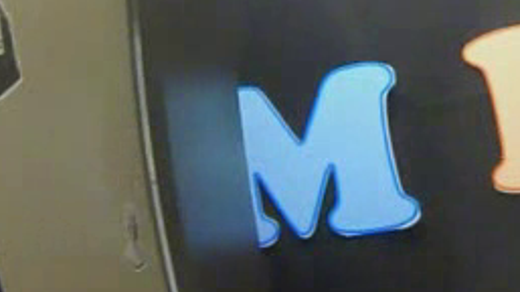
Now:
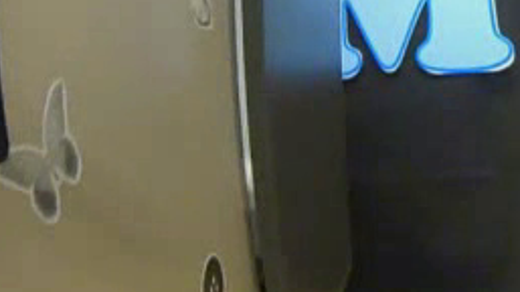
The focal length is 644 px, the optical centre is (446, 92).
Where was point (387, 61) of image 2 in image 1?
[302, 228]
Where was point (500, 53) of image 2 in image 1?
[407, 211]
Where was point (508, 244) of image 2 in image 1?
out of view
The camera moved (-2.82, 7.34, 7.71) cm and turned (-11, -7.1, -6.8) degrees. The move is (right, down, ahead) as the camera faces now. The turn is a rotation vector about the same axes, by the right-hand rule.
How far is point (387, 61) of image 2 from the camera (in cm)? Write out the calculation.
In image 1: (302, 228)
Lens distortion: too large to triangulate
Depth by eye ≈ 93.8 cm
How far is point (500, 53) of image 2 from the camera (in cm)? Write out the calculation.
In image 1: (407, 211)
Lens distortion: too large to triangulate
Depth by eye ≈ 92.9 cm
